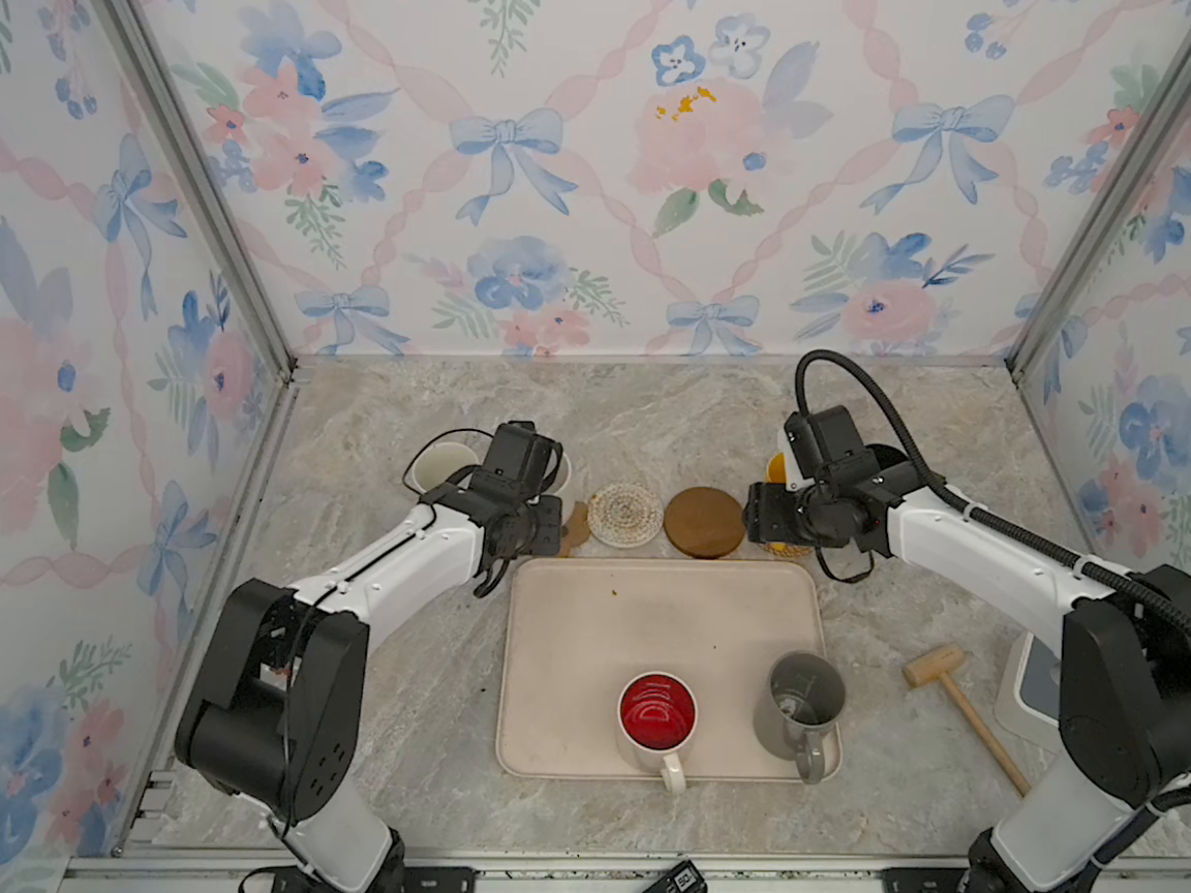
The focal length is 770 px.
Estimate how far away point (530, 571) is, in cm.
98.4
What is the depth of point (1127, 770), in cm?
47.3
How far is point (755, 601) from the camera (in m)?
0.973
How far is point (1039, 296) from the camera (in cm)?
116.5
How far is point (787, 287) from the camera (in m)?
1.169
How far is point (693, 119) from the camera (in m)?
0.961
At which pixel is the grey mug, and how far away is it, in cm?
(799, 696), 87.4 cm
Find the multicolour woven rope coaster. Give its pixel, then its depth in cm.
(622, 517), 103.7 cm
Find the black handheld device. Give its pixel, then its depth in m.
(676, 890), 0.733 m
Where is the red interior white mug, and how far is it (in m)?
(658, 710), 0.863 m
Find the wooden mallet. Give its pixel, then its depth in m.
(939, 663), 0.901 m
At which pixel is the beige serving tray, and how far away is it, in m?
(722, 625), 0.959 m
